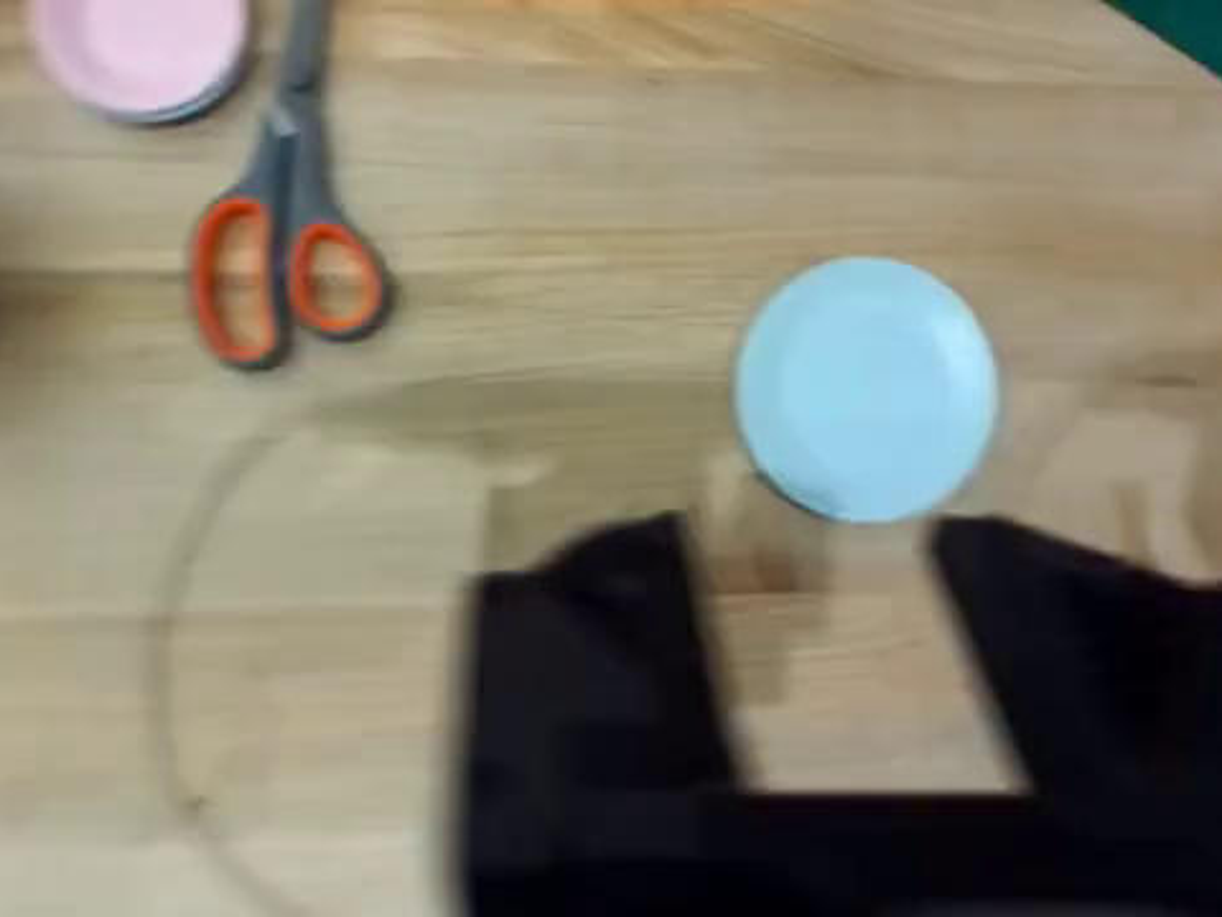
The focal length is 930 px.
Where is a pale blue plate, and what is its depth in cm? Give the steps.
Position in the image: (866, 390)
Endpoints: (866, 255), (866, 523)
Apparent size = 523 - 255 = 268 px
Real size ≈ 11.5 cm
Depth = focal length * real size / apparent size = 930 * 11.5 / 268 = 39.9 cm
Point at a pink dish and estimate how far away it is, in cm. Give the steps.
Position in the image: (143, 49)
Endpoints: (42, 62), (245, 62)
Apparent size = 245 - 42 = 203 px
Real size ≈ 7.7 cm
Depth = focal length * real size / apparent size = 930 * 7.7 / 203 = 35.3 cm
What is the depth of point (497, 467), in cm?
38.9
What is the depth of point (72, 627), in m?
0.369
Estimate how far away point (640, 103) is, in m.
0.401
